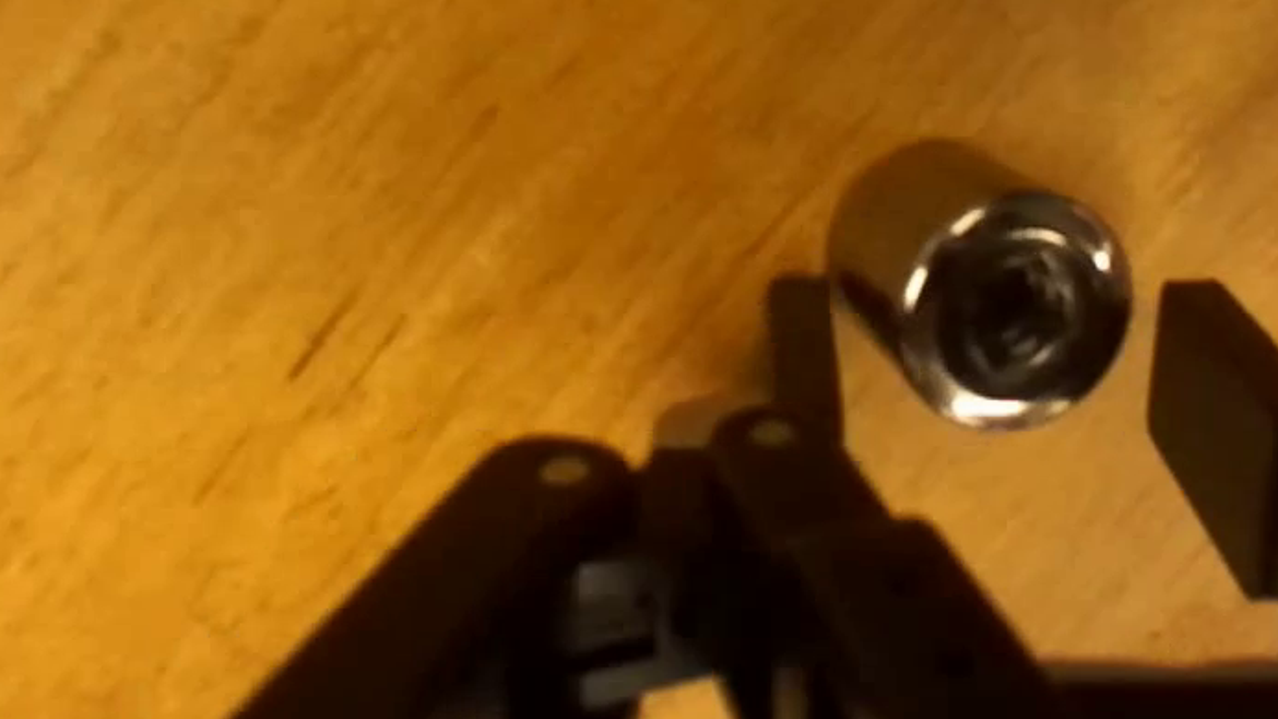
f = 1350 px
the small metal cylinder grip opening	0.036 metres
